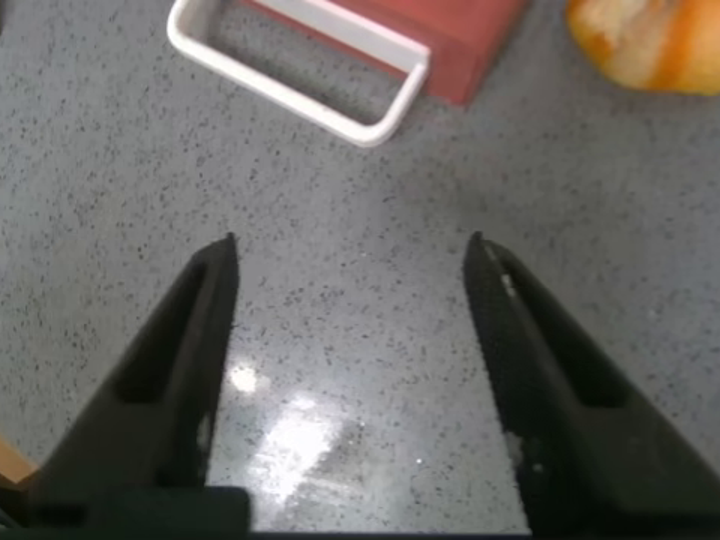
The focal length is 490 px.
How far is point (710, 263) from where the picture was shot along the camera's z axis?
0.939 ft

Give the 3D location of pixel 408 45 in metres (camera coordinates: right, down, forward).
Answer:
(0.023, -0.111, 0.246)

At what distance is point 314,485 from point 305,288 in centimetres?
12.2

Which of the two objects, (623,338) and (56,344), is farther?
(56,344)

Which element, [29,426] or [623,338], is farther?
[29,426]

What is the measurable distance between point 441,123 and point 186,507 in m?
0.275

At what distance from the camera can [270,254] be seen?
0.307 meters

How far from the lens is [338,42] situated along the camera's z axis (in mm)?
299

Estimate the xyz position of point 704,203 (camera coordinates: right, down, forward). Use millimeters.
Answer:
(189, -37, 288)

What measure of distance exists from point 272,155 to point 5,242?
205 millimetres

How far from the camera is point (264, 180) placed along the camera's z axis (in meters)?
0.309

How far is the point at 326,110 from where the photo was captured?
0.864 ft

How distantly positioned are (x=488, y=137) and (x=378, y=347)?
0.464 ft

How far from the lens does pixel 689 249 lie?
11.31 inches

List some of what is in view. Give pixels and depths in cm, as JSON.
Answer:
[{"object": "handle", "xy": [294, 68], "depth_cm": 31.1}]

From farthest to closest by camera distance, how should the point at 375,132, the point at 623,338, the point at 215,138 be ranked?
the point at 215,138, the point at 623,338, the point at 375,132

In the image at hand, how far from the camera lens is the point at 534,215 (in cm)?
29.5

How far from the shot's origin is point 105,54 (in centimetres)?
32.3
